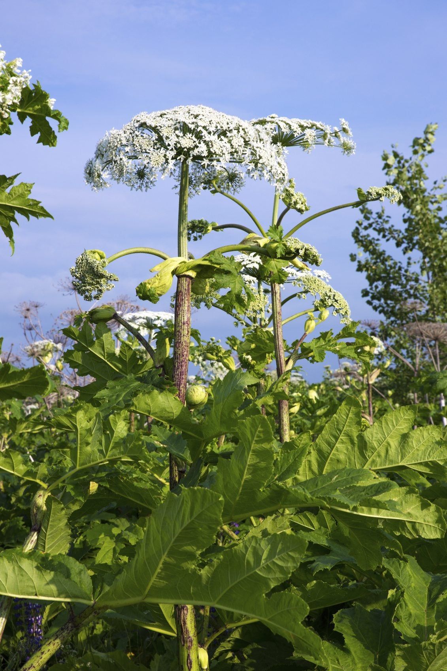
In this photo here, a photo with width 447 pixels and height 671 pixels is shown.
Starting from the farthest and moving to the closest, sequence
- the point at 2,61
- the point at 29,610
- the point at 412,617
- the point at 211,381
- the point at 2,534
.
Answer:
the point at 211,381, the point at 2,534, the point at 29,610, the point at 2,61, the point at 412,617

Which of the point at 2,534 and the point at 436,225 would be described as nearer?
the point at 2,534

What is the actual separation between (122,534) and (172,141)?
163 cm

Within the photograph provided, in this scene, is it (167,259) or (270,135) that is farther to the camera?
(270,135)

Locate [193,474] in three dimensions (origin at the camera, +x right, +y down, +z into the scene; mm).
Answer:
(-78, 367, 1474)

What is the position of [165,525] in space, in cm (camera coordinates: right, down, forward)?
(-12, 38, 112)

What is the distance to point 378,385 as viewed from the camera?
13.9m

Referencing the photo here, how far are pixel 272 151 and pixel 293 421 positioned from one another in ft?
7.60

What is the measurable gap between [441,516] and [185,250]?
111 centimetres

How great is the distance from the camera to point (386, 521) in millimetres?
1331

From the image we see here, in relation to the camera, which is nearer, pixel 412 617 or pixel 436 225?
pixel 412 617

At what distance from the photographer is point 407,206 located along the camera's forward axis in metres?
13.7

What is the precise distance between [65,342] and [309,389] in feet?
11.9

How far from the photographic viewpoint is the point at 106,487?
1.73 m

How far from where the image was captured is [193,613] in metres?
1.48

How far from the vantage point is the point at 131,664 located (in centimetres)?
176

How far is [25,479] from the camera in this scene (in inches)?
65.1

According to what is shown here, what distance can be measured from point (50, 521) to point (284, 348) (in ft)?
6.66

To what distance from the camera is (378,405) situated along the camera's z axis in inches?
323

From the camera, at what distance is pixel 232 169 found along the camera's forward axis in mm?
3064

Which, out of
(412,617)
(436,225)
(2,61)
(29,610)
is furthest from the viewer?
(436,225)

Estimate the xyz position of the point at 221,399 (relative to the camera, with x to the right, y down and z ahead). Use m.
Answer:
(0.00, 0.16, 1.42)

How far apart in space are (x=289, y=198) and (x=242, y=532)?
178 centimetres
